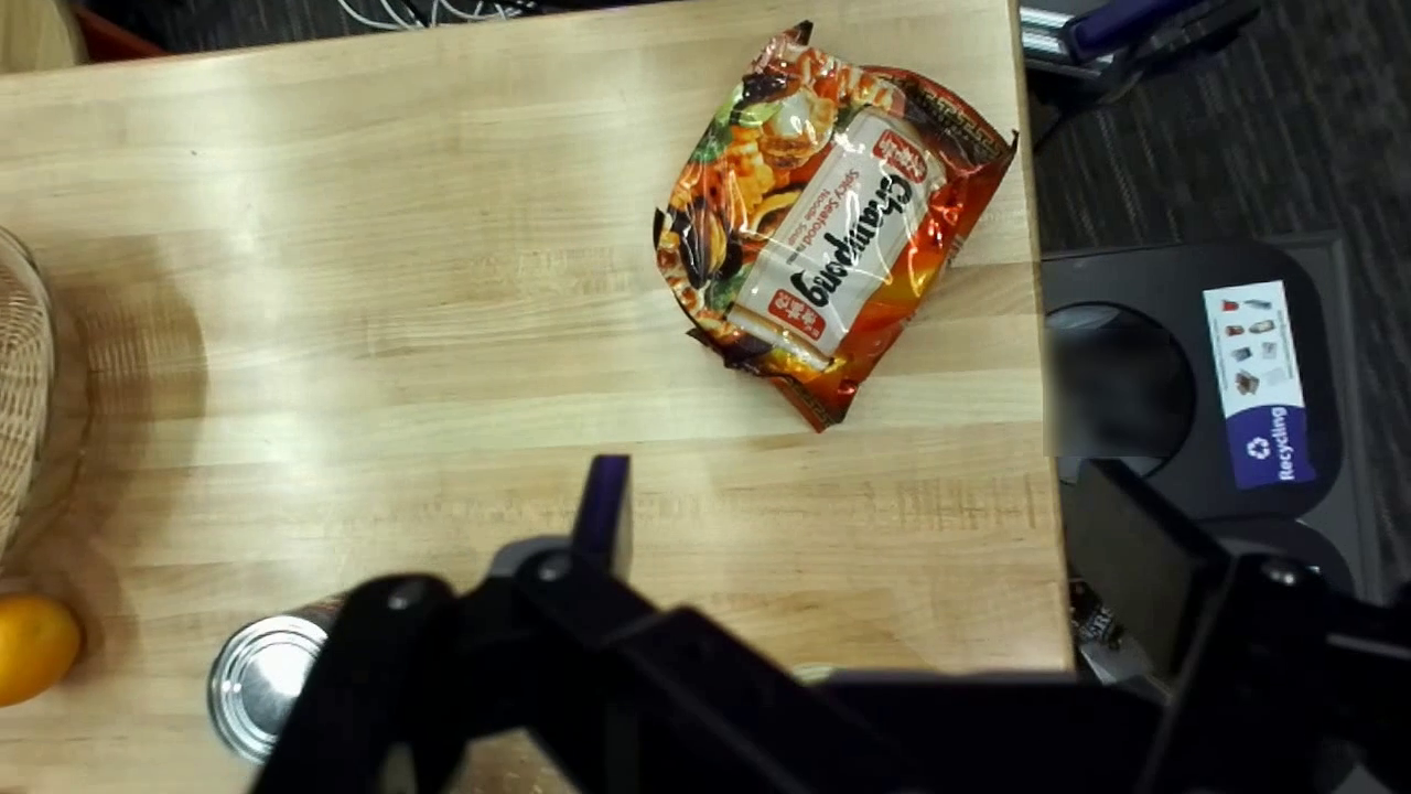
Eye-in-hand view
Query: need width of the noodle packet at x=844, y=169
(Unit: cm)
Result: about 13 cm
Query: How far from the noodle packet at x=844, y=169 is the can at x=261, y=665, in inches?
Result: about 13 in
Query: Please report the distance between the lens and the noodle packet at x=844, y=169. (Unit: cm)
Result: about 38 cm
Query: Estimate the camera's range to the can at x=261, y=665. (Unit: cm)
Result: about 35 cm
